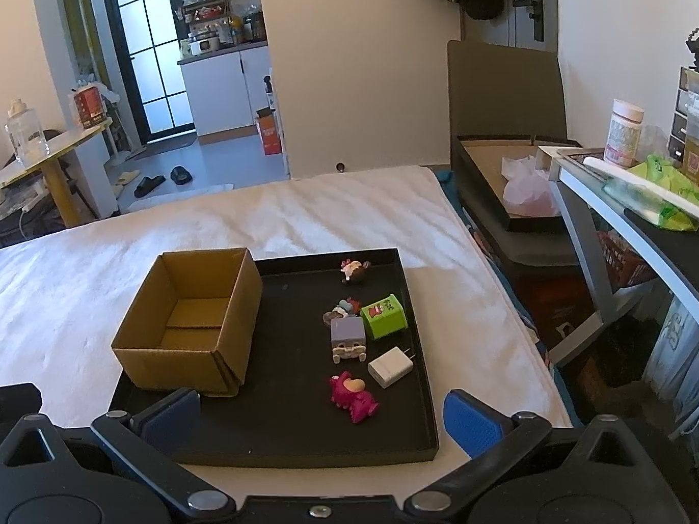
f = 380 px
Between saying the empty open cardboard box @ (x=190, y=333) is on the photo's right and saying it is on the photo's left, which is the mistake, the second or the first? Answer in JSON. -> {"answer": "the first"}
In a horizontally flipped, selfie-style version of this photo, is the plastic bag @ (x=514, y=193) on the left or right? Answer in JSON. -> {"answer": "left"}
